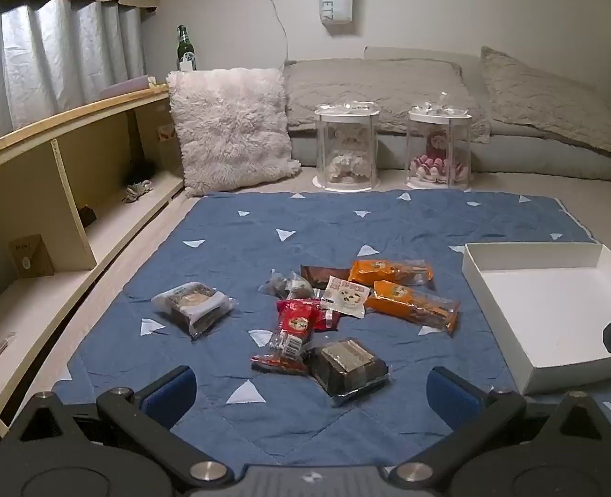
Q1. From the camera, how far is the fluffy white pillow?
A1. Roughly 0.886 m.

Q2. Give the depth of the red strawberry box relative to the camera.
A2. I don't see any red strawberry box in this image.

Q3. At which pixel can you see a blue mat, and how far away, in metres?
A3. <359, 227>, 0.704 m

